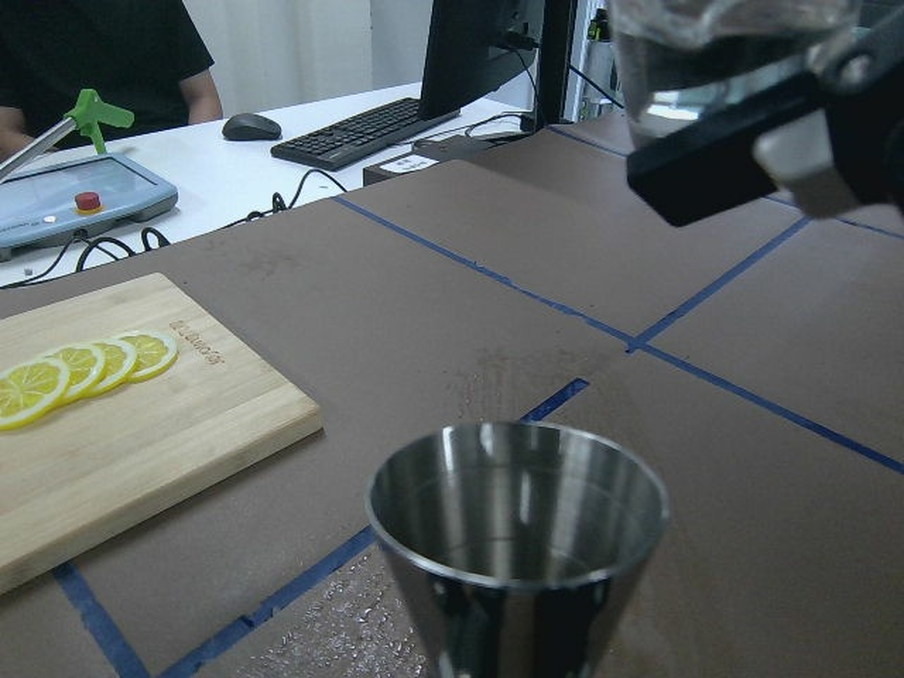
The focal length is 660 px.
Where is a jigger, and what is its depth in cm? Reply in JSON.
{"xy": [516, 526], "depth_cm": 14.1}
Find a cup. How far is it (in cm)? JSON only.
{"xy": [733, 55], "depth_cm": 10.9}
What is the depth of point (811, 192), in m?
0.112
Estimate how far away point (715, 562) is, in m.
0.344
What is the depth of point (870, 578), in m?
0.339
